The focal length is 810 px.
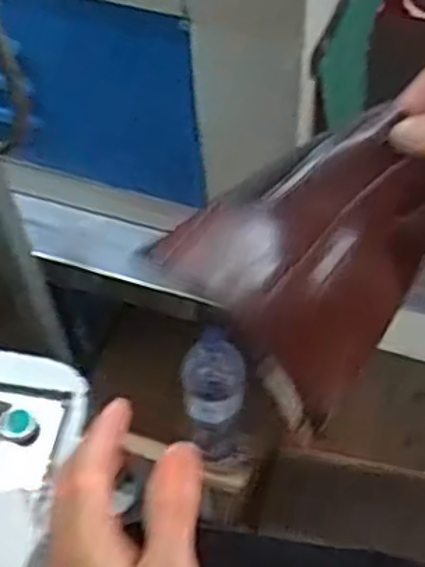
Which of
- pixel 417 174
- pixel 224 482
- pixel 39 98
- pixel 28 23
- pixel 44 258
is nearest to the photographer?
pixel 417 174

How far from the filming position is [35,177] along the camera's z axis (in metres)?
0.94

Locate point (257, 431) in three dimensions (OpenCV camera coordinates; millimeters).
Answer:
(73, 236, 1287)

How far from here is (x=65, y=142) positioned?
87.6 cm

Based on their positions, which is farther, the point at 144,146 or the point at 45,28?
the point at 144,146

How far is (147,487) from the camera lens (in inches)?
13.53

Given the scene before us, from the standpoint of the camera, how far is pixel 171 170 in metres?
0.86

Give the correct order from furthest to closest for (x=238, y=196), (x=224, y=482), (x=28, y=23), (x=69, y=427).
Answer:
(x=224, y=482) → (x=28, y=23) → (x=69, y=427) → (x=238, y=196)

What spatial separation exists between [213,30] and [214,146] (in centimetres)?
11.3

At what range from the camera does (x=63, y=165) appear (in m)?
0.90

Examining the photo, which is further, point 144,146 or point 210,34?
point 144,146

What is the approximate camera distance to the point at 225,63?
69.5 cm

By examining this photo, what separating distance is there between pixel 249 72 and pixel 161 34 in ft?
0.28

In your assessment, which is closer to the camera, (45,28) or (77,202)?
(45,28)

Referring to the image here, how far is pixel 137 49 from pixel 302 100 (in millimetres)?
159

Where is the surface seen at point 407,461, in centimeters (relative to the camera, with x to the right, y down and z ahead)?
(37.0, 33.6, 151.5)

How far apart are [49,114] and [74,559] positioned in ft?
1.94

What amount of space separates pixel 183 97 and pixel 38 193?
264mm

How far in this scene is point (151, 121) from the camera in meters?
0.82

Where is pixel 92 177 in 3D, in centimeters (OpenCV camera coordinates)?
(-13.2, -11.8, 90.5)

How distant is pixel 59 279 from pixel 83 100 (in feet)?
0.80

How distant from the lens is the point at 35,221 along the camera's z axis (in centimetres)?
98.2

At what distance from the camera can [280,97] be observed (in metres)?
0.71
